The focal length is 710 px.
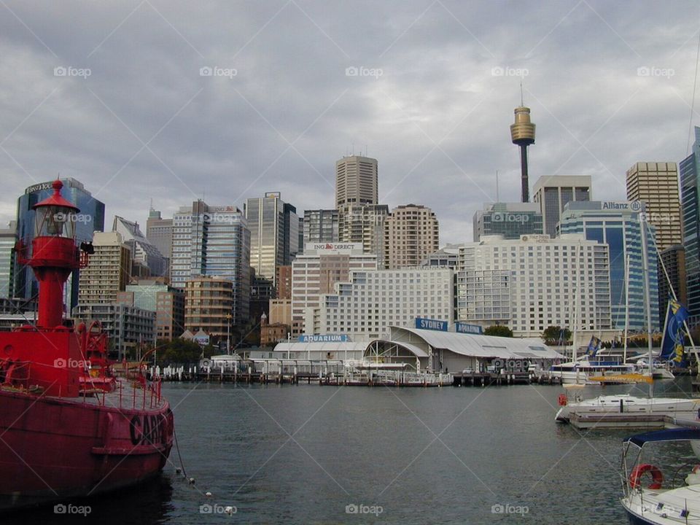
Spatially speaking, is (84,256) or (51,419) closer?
(51,419)

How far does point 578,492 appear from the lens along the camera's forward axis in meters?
31.2

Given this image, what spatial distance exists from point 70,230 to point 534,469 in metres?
25.2

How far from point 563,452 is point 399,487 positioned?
14.5 metres

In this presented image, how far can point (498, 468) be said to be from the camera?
120ft

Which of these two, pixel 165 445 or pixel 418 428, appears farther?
pixel 418 428

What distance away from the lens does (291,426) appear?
180 feet

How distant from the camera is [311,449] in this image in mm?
42094

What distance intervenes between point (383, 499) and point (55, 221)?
676 inches

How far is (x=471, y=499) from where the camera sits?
3000cm

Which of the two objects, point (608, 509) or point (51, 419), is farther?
point (608, 509)

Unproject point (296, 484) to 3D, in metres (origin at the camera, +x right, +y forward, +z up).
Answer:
(-2.44, 32.09, -10.10)

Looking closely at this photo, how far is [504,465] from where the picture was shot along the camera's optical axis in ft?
123

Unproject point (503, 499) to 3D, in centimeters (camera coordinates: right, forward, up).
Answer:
(648, 2980, -1002)

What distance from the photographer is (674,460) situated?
37781mm

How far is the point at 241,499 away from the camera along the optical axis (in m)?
29.0

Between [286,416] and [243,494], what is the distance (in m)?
32.9

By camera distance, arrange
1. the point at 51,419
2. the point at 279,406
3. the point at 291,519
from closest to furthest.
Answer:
the point at 51,419 < the point at 291,519 < the point at 279,406

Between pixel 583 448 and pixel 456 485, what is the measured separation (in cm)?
1449

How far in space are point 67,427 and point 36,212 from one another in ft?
28.0

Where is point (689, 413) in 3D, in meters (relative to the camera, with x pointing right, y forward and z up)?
(25.03, 52.03, -11.10)

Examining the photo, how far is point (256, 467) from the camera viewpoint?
36406 millimetres

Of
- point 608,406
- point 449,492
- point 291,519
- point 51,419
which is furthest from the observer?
point 608,406
